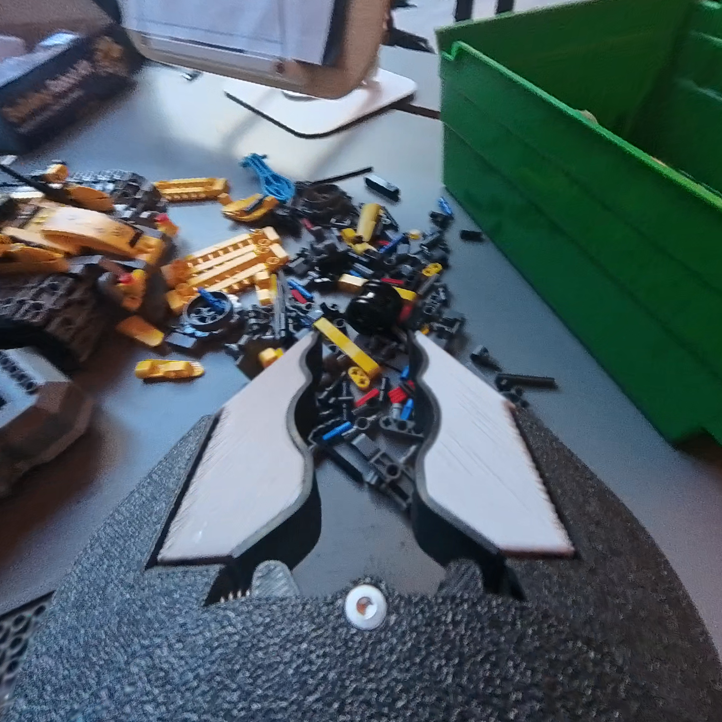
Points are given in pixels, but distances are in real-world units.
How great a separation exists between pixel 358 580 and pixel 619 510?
116 millimetres

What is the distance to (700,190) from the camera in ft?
0.402

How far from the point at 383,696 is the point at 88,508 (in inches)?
7.79

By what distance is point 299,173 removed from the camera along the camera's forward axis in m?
0.363

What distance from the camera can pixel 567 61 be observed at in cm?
28.5

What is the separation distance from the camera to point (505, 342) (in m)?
0.220

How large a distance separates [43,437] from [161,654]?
187 millimetres

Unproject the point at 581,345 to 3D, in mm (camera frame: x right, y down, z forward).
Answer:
(131, -9, 213)

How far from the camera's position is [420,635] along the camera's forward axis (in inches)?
1.86

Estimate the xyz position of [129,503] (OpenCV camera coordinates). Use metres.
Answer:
(-0.044, 0.027, 0.070)

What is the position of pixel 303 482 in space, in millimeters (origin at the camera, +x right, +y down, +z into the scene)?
(-11, 25, 74)

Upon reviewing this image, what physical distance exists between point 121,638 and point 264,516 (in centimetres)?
2.5

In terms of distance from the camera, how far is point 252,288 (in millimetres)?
271

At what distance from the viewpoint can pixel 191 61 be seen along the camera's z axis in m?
0.387

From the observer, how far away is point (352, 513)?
0.553ft

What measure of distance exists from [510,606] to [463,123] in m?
0.292

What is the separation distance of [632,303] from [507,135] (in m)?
0.122

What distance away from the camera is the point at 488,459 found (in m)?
0.079
